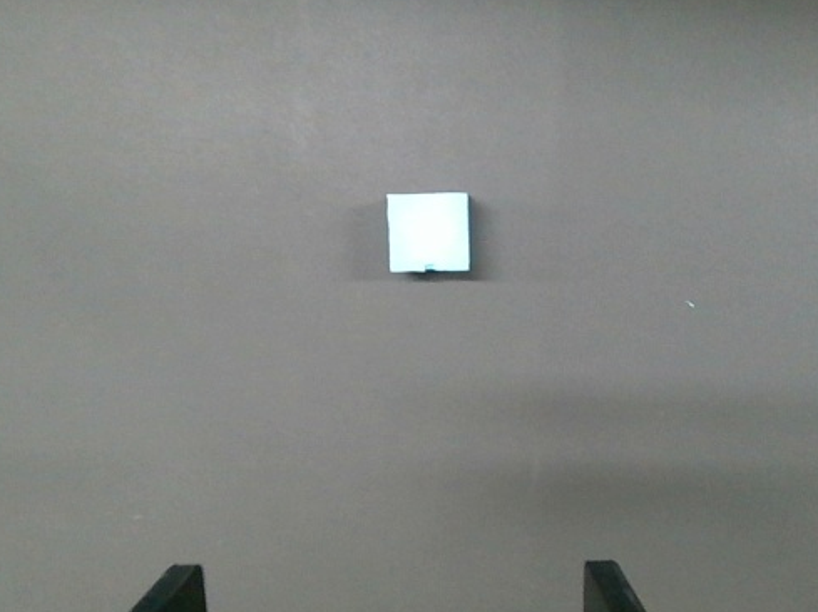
What's the planar correction from the current tool axis to the pale square @ (427, 231)?

I'd say 0.001 m right and 0.135 m up.

How far must you still advance to be level with the pale square @ (427, 231)?

Estimated 0.381 m.

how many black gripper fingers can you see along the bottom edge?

two of them

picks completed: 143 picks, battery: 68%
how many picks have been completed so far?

143 picks have been completed.

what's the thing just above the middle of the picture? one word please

box

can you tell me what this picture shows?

a small pale, square box-like object sits on a plain grey surface, with the tips of two dark gripper fingers at the bottom edge.

